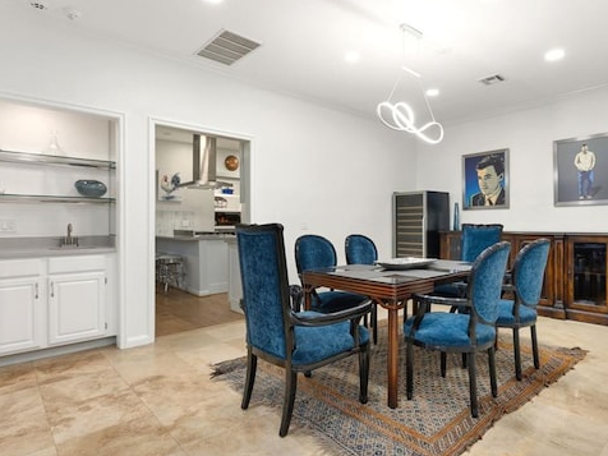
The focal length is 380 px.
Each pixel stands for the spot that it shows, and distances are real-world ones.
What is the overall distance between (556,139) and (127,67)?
502 centimetres

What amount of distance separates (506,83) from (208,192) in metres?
5.55

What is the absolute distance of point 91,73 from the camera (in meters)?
3.36

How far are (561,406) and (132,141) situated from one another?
153 inches

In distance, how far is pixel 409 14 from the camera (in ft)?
9.55

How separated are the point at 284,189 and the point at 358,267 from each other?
182cm

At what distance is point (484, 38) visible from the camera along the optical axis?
3.27 m

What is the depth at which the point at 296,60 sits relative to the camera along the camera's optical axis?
12.4ft

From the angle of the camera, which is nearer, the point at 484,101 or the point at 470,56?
the point at 470,56

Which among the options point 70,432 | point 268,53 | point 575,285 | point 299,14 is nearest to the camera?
point 70,432

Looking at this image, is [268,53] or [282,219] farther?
[282,219]

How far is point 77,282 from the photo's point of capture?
11.1ft

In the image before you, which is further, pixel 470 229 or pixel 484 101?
pixel 484 101

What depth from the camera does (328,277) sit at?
2.72m

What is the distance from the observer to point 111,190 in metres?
4.05

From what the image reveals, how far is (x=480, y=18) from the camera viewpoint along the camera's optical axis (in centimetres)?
293

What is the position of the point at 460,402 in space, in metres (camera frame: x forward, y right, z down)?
(2.32, 0.98, 1.09)

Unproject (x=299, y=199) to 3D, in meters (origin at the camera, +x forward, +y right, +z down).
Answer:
(4.83, -0.05, -0.36)

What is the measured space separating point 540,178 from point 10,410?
5823mm

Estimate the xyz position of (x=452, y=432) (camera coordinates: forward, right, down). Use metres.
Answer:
(2.00, 0.80, 1.09)

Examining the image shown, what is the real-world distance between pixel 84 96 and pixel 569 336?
500cm

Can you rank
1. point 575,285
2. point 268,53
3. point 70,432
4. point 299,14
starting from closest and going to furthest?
point 70,432 < point 299,14 < point 268,53 < point 575,285

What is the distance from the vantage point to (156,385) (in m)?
2.72
